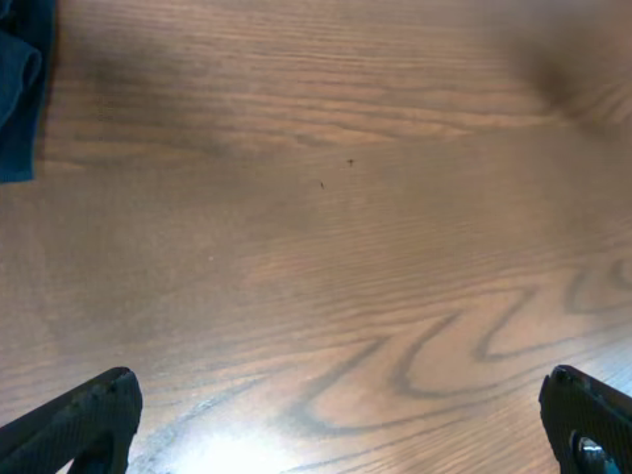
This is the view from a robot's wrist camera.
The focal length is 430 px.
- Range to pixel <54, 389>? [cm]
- 28.9 cm
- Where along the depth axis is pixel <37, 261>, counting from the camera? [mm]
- 299 mm
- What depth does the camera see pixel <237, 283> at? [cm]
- 34.3 cm
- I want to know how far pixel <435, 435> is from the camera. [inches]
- 14.9 in
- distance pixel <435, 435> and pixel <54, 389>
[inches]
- 11.9 in
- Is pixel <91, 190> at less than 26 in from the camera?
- yes
